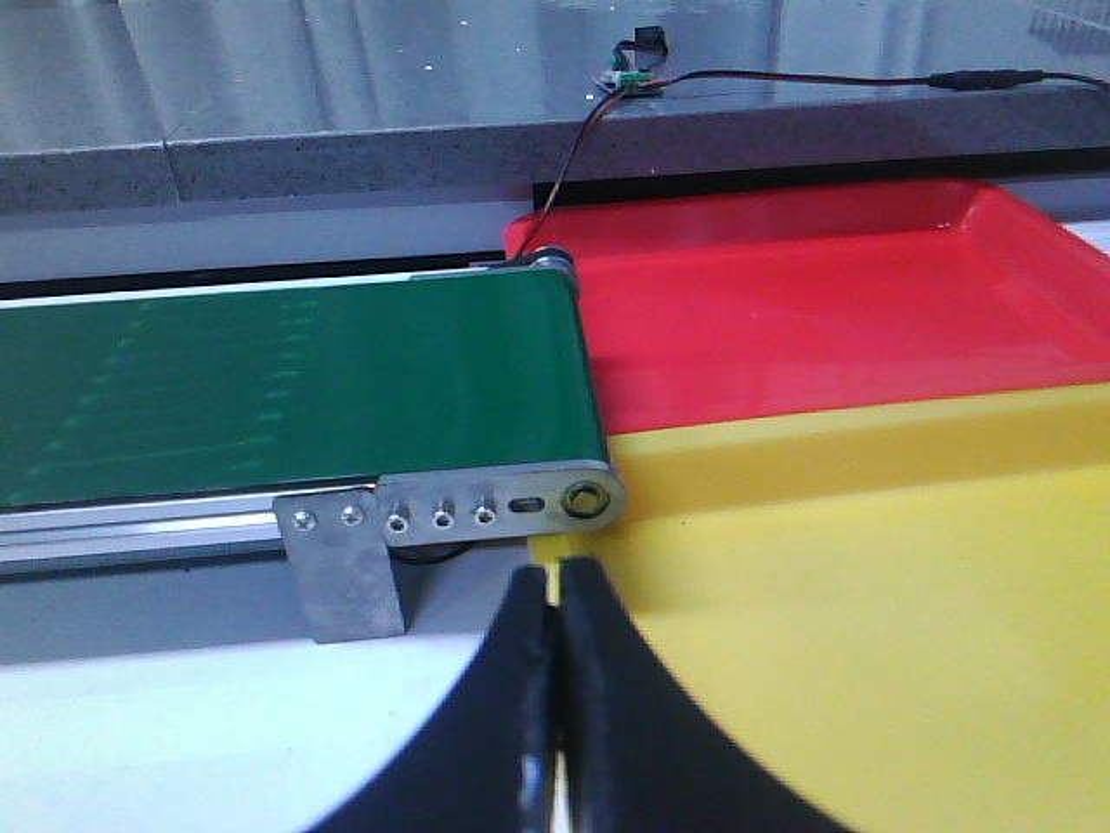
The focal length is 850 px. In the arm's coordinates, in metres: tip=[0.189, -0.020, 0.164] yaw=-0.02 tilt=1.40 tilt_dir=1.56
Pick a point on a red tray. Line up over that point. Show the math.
Red tray: pixel (816, 297)
Going straight down, the gripper lands: below the picture
Gap right in the picture ~ 0.145 m
Gap up in the picture ~ 0.391 m
Picture right, in the arm's axes = (cos(yaw), sin(yaw)) = (cos(-0.02), sin(-0.02)) = (1.000, -0.020)
Picture up, in the arm's axes = (-sin(yaw), cos(yaw)) = (0.020, 1.000)
Move = gap right * picture right + gap up * picture up = 0.145 * (1.000, -0.020) + 0.391 * (0.020, 1.000) = (0.153, 0.388) m
Goal = tip + move = (0.189, -0.020) + (0.153, 0.388) = (0.342, 0.368) m
Distance to move = sqrt(0.153**2 + 0.388**2) = 0.417 m
Already lined up (within 0.02 m)? 0.417 >= 0.02, so no
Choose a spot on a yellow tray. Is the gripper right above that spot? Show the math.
Yellow tray: pixel (901, 592)
Going straight down, the gripper lands: below the picture
Gap right in the picture ~ 0.114 m
Gap up in the picture ~ 0.151 m
Picture right, in the arm's axes = (cos(yaw), sin(yaw)) = (cos(-0.02), sin(-0.02)) = (1.000, -0.020)
Picture up, in the arm's axes = (-sin(yaw), cos(yaw)) = (0.020, 1.000)
Move = gap right * picture right + gap up * picture up = 0.114 * (1.000, -0.020) + 0.151 * (0.020, 1.000) = (0.117, 0.149) m
Goal = tip + move = (0.189, -0.020) + (0.117, 0.149) = (0.306, 0.129) m
Distance to move = sqrt(0.117**2 + 0.149**2) = 0.189 m
Lined up (within 0.02 m)? 0.189 >= 0.02, so no
